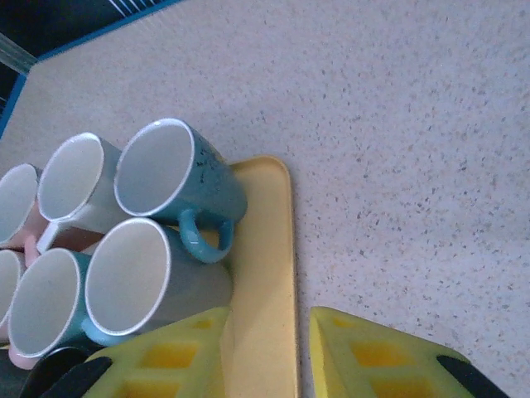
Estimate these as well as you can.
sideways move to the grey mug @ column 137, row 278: 0.11 metres to the left.
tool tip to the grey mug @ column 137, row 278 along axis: 0.14 metres.
